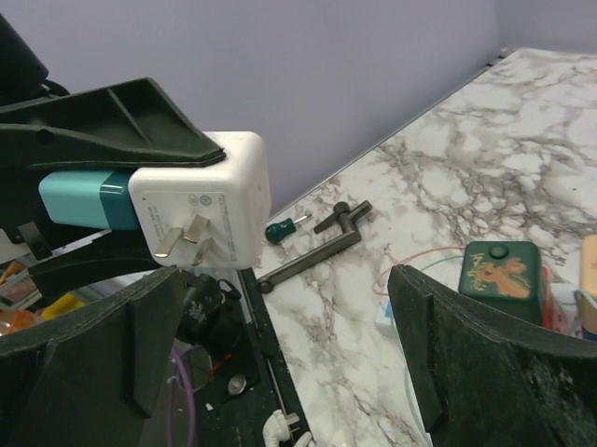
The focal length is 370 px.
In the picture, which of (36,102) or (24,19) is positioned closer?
(36,102)

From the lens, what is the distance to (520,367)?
0.06m

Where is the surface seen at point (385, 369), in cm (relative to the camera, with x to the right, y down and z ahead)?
(10.1, 17.2, 43.5)

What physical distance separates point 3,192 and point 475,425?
228mm

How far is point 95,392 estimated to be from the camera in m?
0.09

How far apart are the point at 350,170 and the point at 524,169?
1.037 feet

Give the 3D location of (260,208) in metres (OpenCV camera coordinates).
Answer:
(-0.021, -0.009, 0.189)

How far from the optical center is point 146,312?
0.11m

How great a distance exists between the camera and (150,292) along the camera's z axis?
0.381ft

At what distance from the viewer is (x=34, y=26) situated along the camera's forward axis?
53.9 cm

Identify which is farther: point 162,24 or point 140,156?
point 162,24

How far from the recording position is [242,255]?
7.22 inches

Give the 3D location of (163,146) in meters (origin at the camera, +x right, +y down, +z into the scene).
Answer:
(-0.064, -0.037, 0.171)

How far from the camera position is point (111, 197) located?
6.72 inches

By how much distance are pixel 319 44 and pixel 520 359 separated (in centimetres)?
72.2

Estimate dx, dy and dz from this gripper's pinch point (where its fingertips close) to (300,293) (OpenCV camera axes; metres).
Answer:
(0.006, 0.090, 0.439)

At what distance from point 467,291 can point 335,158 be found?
1.841 feet

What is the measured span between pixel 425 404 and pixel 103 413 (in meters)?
0.09

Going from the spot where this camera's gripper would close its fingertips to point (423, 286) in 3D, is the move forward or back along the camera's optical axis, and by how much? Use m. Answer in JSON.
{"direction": "back", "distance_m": 0.036}

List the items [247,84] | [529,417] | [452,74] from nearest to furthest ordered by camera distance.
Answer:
[529,417] → [247,84] → [452,74]

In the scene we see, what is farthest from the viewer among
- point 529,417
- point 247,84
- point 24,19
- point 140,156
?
point 247,84

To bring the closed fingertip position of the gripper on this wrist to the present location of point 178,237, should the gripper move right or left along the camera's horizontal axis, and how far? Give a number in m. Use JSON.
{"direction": "left", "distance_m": 0.052}

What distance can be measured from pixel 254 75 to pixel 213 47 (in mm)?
86

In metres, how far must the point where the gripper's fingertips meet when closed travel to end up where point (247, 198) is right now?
0.04

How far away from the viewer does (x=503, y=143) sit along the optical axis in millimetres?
589

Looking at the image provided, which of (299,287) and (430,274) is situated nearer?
(430,274)

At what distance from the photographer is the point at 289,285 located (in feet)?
2.01
